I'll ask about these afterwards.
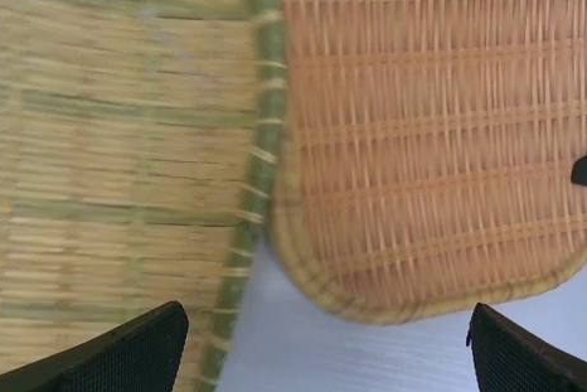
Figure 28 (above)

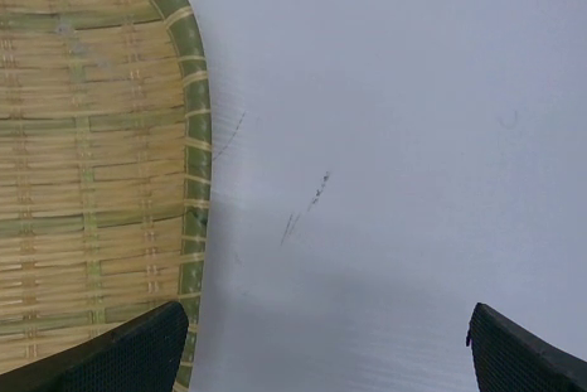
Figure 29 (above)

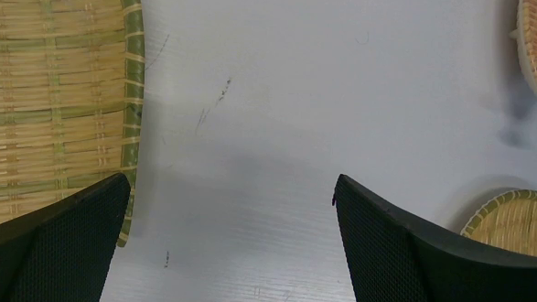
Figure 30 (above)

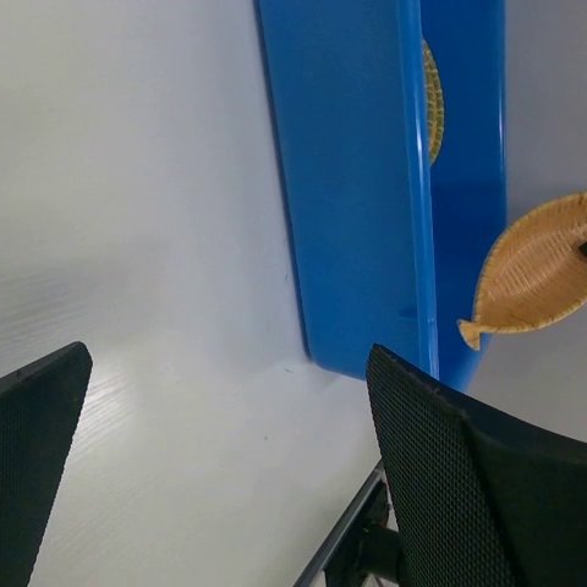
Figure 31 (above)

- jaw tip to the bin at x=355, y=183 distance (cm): 29.5
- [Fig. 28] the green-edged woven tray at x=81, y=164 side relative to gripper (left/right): left
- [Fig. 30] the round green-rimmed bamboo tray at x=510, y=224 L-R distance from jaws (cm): right 26.0
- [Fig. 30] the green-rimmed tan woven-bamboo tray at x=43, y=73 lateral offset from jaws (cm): left 11.8
